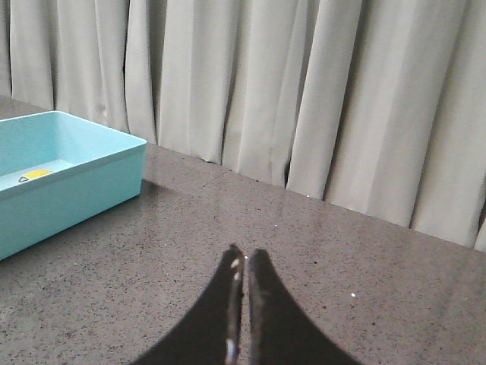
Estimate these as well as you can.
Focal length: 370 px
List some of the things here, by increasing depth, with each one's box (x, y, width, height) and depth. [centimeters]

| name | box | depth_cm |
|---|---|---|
| light blue box | [0, 111, 147, 148] | 45.0 |
| white curtain | [0, 0, 486, 251] | 65.6 |
| yellow object | [18, 170, 34, 12] | 69.4 |

